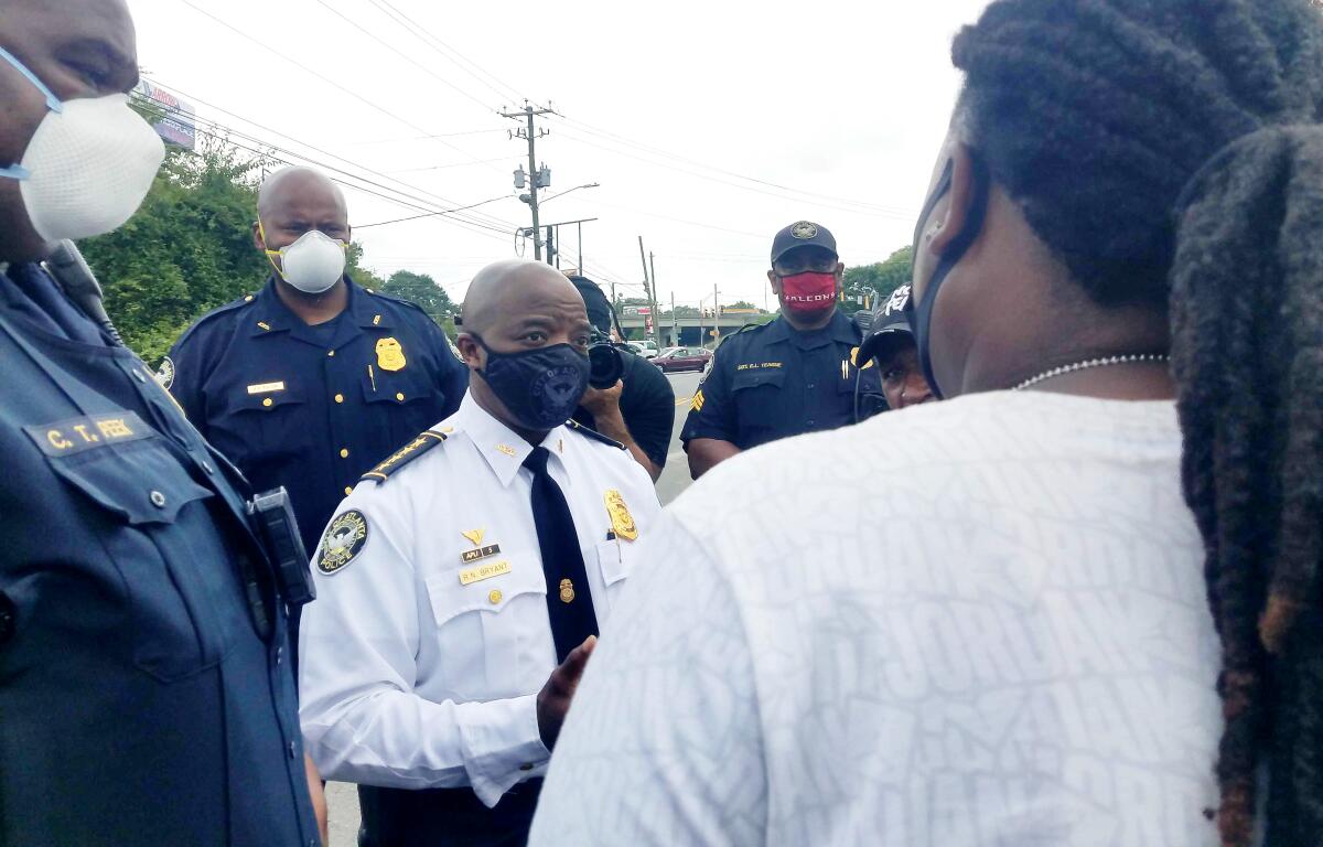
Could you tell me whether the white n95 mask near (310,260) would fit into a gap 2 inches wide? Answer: no
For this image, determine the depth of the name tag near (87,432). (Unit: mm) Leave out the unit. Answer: 828
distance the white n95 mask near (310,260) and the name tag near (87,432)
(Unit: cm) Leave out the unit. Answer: 101
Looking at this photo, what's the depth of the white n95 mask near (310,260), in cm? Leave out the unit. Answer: 180
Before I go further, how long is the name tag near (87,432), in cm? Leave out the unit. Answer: 8
